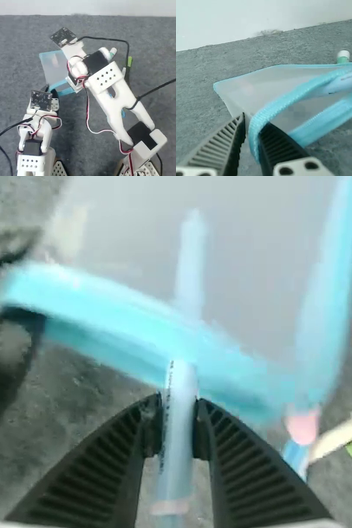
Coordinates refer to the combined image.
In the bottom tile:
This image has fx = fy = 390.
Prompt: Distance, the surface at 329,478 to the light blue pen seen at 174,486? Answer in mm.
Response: 174 millimeters

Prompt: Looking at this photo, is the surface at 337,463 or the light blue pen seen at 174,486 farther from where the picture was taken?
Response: the surface at 337,463

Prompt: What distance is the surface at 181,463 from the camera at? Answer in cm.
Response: 12.7 centimeters

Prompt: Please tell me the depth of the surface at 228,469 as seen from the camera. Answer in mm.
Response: 99 millimeters

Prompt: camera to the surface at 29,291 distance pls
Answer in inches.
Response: 5.6 inches

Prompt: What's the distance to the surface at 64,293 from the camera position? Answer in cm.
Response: 14.2 centimeters

